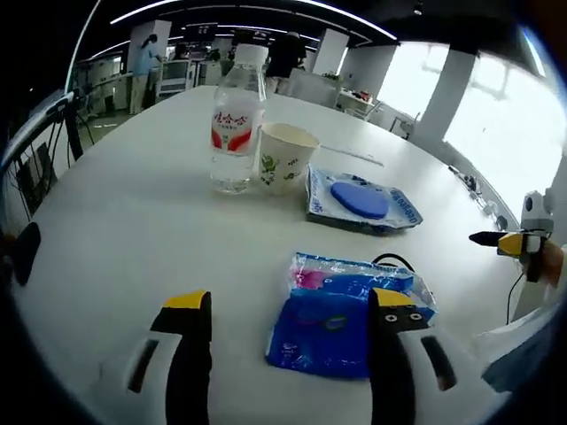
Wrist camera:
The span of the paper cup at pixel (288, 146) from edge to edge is 59 mm.
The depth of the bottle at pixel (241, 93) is 149 mm.
